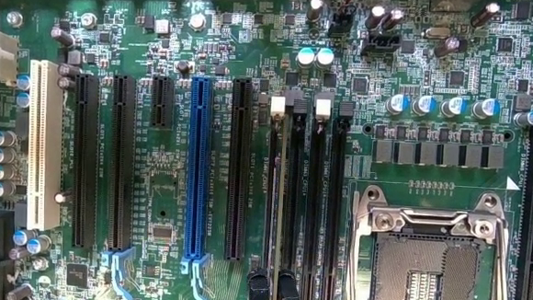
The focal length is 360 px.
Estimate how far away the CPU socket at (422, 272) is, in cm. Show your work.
Physical size ~ 7.5 cm
Endpoints: (347, 268), (506, 277)
Size in pixels = sqrt((506 - 347)**2 + (277 - 268)**2) = 159 px
Distance from the camera = focal length * physical size / size in pixels = 360 * 7.5 / 159 = 17.0 cm
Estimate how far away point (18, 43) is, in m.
0.194
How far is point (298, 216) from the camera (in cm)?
18.2
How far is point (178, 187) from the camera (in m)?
0.190
